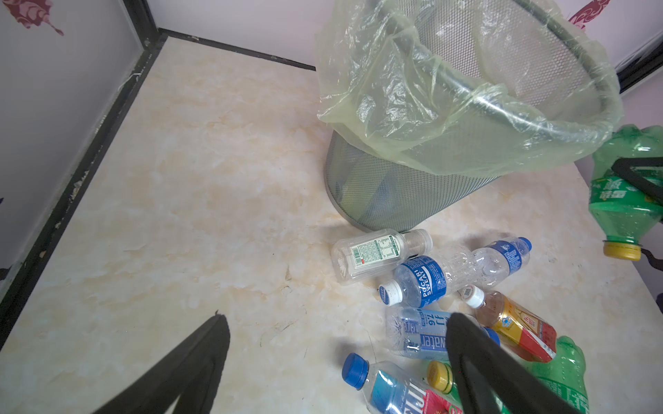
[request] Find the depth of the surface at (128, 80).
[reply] About 46.4 centimetres.
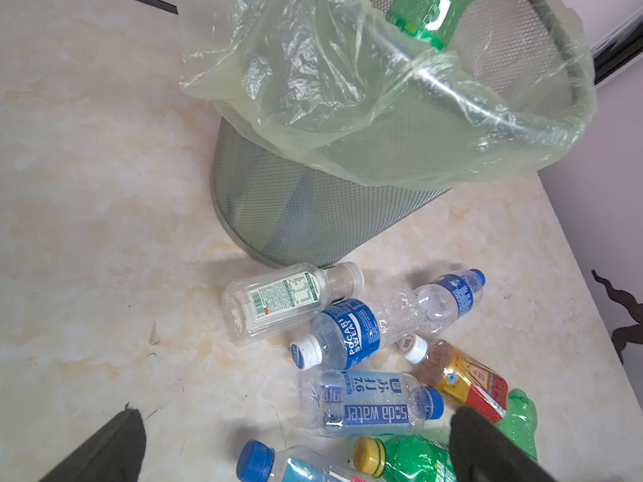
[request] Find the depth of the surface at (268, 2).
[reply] About 14.7 centimetres.
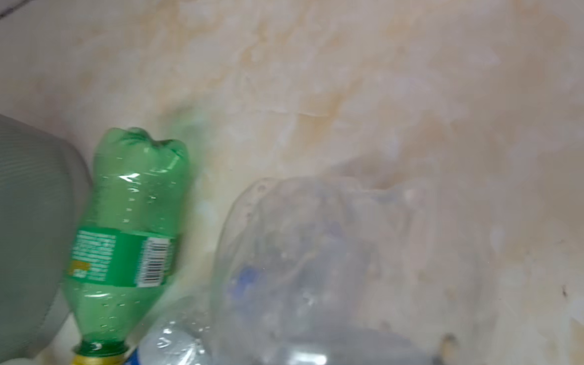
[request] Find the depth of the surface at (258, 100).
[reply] About 27.9 centimetres.
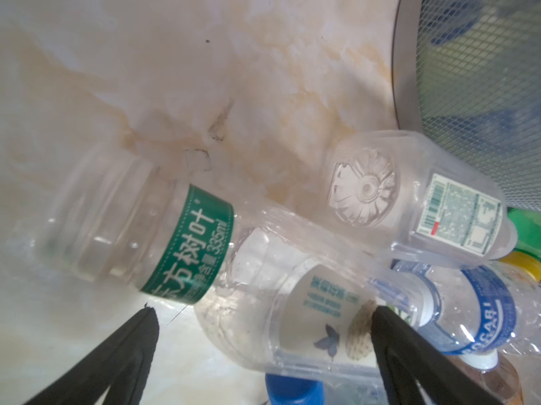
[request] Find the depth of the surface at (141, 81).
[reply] About 9.6 centimetres.
